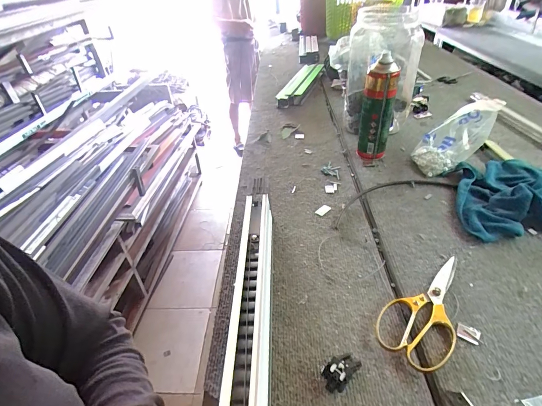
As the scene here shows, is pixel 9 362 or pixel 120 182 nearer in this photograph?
pixel 9 362

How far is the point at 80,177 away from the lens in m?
1.153

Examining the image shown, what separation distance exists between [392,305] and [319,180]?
31.8 cm

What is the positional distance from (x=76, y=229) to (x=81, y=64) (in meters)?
1.770

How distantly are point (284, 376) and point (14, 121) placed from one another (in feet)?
5.635

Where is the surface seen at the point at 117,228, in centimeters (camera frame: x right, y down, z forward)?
(-66.0, 11.1, 131.6)

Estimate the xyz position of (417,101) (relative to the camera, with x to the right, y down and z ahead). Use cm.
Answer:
(42.8, -29.8, 89.6)

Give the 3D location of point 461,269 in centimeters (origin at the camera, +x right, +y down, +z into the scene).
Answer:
(28.2, 9.9, 45.3)

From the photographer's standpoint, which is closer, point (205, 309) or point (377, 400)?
point (377, 400)

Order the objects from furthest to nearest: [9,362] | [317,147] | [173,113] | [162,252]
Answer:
[173,113] → [162,252] → [317,147] → [9,362]

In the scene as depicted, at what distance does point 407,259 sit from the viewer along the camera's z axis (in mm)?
474

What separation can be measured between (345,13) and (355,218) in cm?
133.7

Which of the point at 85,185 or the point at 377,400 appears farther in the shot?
the point at 85,185

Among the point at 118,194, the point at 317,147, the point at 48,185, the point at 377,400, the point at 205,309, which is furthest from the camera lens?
the point at 205,309

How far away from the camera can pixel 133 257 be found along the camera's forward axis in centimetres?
145.8

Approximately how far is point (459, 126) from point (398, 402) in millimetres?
546

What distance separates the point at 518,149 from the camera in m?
0.709

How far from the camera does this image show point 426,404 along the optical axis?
1.058ft

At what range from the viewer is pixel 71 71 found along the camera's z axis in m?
1.843

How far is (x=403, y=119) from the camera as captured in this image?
0.781 metres

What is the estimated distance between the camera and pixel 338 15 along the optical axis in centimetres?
146.9

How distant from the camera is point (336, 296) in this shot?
43.5 cm

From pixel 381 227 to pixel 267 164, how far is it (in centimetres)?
31.3
